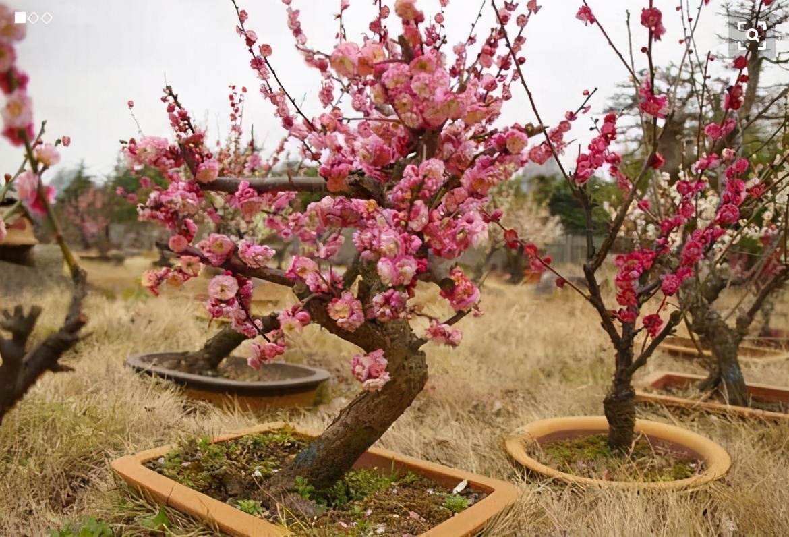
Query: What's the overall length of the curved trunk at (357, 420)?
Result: Probably 0.37 m.
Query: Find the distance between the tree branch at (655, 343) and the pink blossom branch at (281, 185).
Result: I'd say 0.90 m.
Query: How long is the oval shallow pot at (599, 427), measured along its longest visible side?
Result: 0.48 m end to end.
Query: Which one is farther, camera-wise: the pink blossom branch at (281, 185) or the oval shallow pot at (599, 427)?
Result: Looks like the oval shallow pot.
